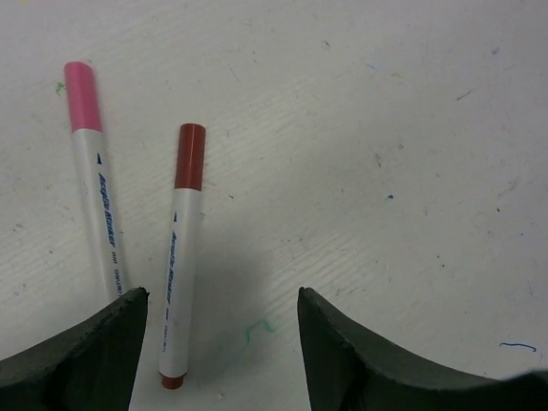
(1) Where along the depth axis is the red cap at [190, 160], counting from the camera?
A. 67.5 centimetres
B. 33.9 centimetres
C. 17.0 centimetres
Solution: C
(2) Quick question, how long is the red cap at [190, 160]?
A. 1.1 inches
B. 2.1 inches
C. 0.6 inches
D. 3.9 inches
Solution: A
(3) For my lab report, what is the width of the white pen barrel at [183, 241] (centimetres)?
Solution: 1.3 centimetres
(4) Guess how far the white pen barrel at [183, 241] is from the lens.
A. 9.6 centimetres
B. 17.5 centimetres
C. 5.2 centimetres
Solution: B
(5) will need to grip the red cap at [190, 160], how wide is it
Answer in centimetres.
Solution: 1.2 centimetres
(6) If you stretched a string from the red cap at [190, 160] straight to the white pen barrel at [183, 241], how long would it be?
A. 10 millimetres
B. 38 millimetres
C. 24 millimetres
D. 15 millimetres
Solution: B
